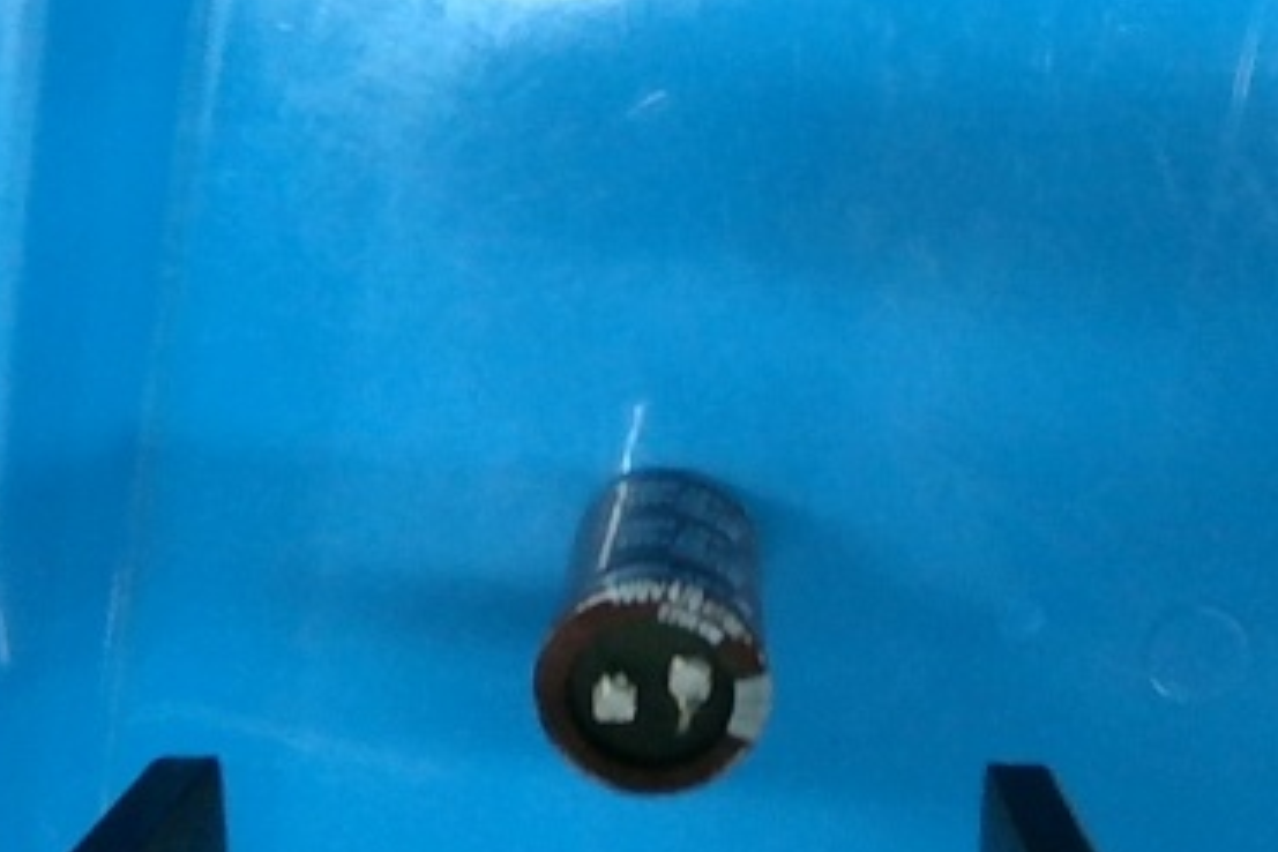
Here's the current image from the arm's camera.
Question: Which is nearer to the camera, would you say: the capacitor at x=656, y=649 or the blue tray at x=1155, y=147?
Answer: the capacitor

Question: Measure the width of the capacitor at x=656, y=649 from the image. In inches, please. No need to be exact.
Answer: approximately 1 in

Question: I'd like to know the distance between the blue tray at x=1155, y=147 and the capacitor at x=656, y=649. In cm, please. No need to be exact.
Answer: approximately 10 cm

